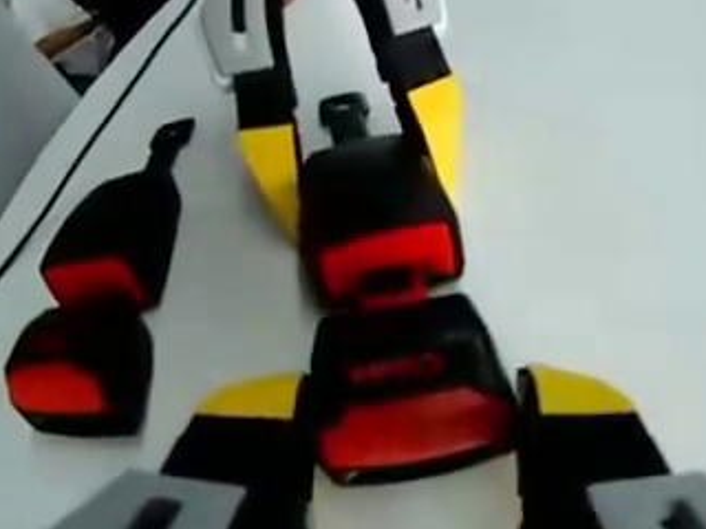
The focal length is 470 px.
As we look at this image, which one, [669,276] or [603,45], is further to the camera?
[603,45]

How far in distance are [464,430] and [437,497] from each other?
0.025 meters

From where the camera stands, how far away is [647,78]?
0.747 feet

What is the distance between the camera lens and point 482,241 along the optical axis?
16.9cm

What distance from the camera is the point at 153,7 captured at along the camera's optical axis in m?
0.970

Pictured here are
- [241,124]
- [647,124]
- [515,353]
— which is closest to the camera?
[515,353]

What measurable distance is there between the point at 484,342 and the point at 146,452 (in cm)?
10.9

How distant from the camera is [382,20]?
0.152 m

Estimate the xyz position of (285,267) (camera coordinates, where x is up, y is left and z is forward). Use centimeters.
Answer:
(-0.2, 2.6, 17.8)

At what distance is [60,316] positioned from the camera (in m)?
0.143

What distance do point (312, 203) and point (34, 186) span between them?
23.5 cm

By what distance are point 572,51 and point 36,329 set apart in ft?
1.098

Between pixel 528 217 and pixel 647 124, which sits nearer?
pixel 528 217

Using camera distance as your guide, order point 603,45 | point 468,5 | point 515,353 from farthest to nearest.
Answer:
point 468,5
point 603,45
point 515,353

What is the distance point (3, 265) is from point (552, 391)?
10.51 inches

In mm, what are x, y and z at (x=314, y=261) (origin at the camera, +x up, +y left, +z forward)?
(1, 12, 146)

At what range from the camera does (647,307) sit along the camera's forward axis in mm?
133

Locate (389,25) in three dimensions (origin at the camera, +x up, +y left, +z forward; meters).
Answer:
(0.086, -0.012, 0.151)

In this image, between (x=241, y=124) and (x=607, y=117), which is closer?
(x=241, y=124)

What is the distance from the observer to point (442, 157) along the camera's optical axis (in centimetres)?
17.1

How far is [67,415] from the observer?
12.3cm

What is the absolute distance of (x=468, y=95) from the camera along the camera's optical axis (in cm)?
24.4

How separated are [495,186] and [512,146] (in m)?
0.032
